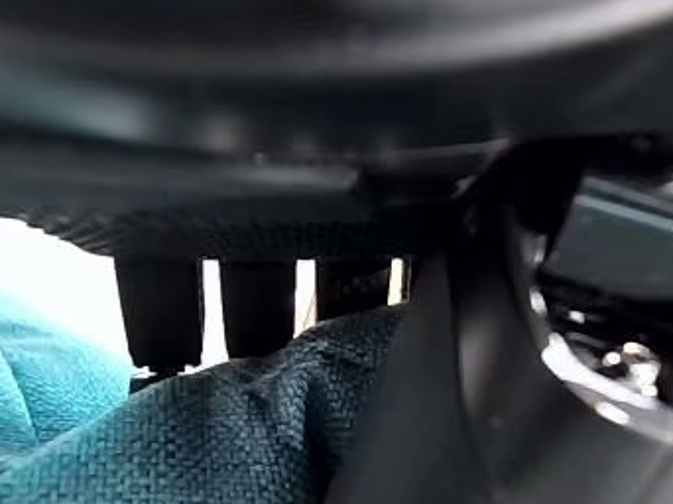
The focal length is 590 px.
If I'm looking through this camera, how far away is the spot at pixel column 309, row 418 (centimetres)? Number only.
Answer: 8.0
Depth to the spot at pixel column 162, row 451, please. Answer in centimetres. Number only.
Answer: 7.5
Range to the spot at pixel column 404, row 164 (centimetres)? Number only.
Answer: 6.1
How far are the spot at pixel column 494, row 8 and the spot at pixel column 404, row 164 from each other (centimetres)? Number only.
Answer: 1.7
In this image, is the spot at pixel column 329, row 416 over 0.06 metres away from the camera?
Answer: Yes.
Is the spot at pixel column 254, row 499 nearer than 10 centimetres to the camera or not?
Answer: Yes.
